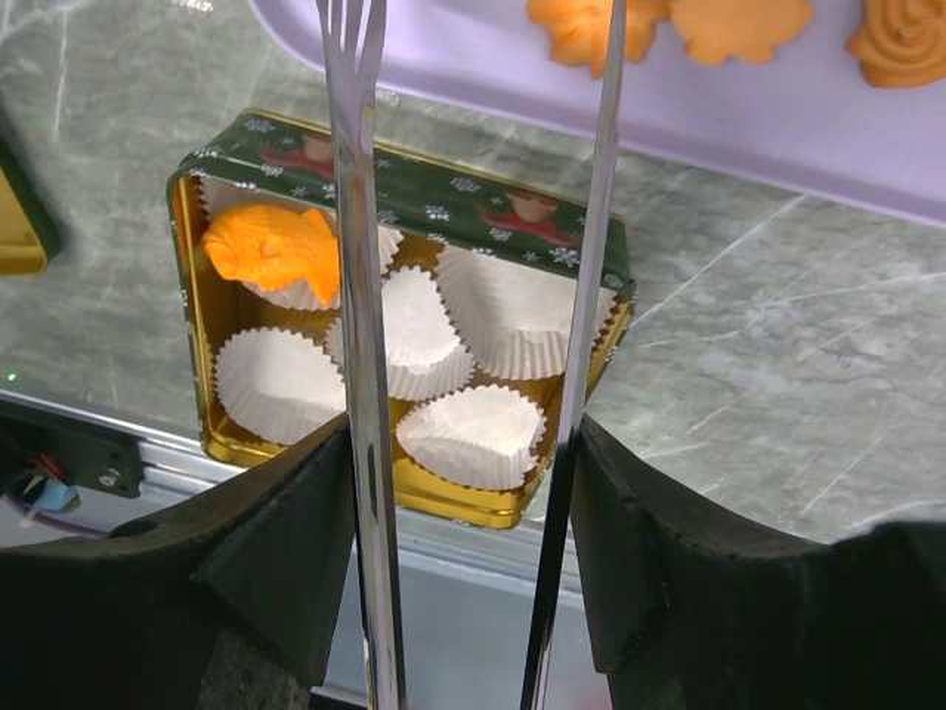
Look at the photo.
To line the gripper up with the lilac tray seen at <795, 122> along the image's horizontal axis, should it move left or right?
right
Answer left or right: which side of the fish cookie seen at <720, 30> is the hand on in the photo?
left
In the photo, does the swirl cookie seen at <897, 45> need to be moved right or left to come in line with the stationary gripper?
left
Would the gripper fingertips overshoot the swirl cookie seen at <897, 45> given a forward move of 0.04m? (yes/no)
No.
